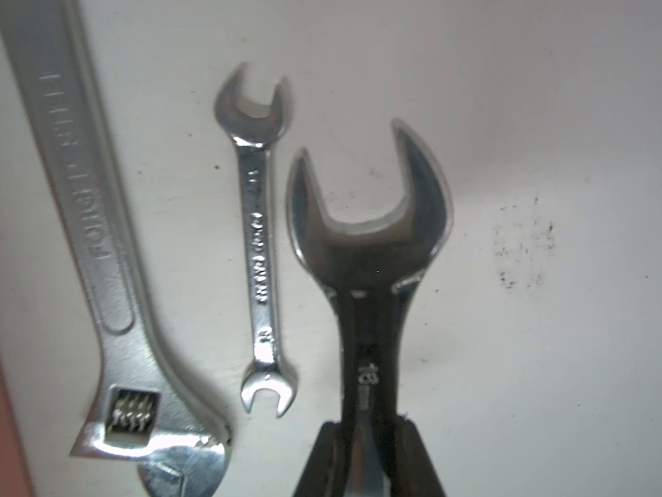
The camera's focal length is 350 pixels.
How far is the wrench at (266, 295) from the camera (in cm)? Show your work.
True size ≈ 13.9 cm
Edge pixels: (250, 115), (277, 416)
Size in the image = √((277 − 250)² + (416 − 115)²) = 302 px
Distance = focal length × true size / size in the image = 350 × 13.9 / 302 = 16.1 cm
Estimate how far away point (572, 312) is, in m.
0.203
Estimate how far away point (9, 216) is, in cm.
14.7
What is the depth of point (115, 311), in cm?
16.0
